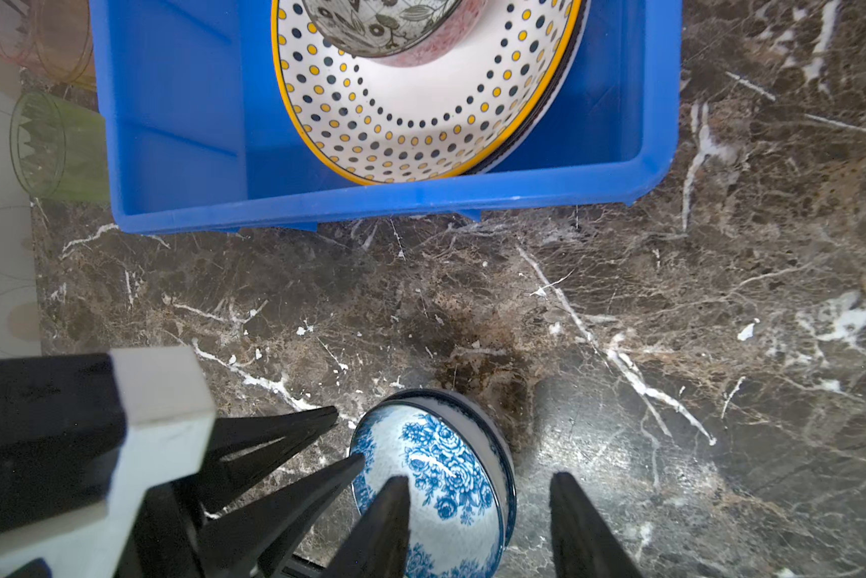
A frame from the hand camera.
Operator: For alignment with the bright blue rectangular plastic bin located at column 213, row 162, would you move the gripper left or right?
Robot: left
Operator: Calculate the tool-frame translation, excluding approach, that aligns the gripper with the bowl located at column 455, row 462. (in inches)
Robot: left: 0.6 inches; down: 4.0 inches
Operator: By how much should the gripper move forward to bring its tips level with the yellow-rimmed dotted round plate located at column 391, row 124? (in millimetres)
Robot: 198 millimetres
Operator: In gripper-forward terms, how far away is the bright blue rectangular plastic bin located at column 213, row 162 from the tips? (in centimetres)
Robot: 25.6 centimetres
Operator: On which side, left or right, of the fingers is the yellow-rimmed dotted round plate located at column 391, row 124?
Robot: left
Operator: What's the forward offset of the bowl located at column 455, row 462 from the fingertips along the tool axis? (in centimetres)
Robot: 9.1 centimetres
